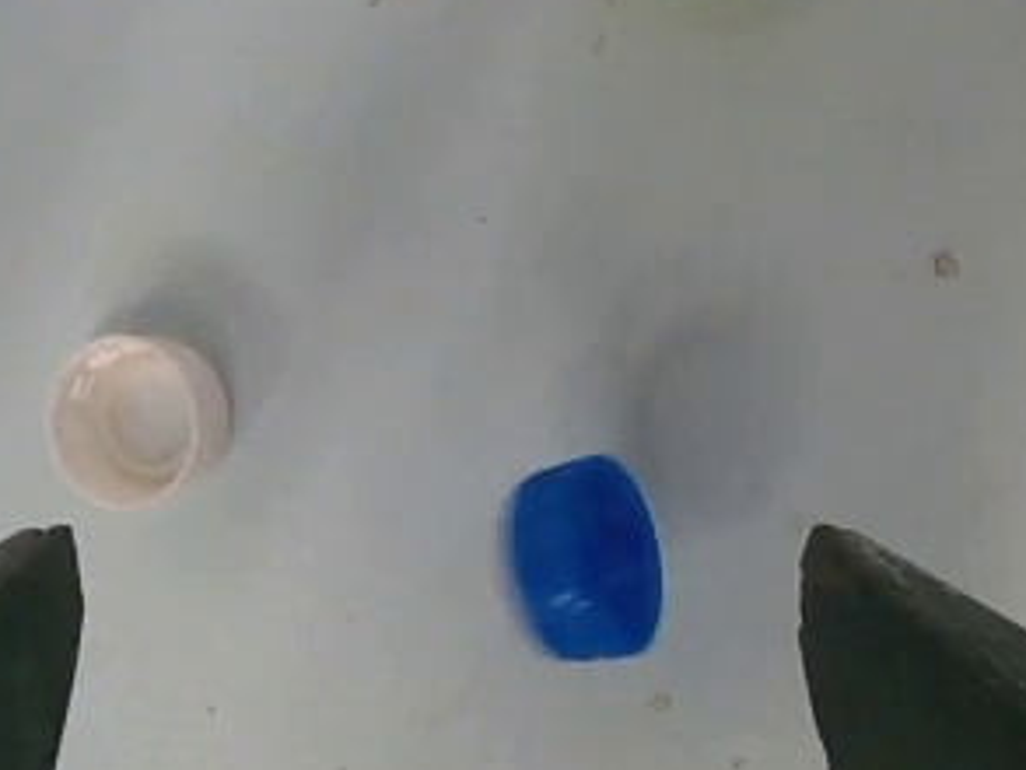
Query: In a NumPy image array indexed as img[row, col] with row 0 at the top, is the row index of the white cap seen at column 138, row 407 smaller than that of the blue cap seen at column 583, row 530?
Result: yes
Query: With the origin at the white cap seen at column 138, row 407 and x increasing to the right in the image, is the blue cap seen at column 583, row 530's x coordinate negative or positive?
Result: positive
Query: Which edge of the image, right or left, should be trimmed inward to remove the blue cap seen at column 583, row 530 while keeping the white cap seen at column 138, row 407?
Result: right
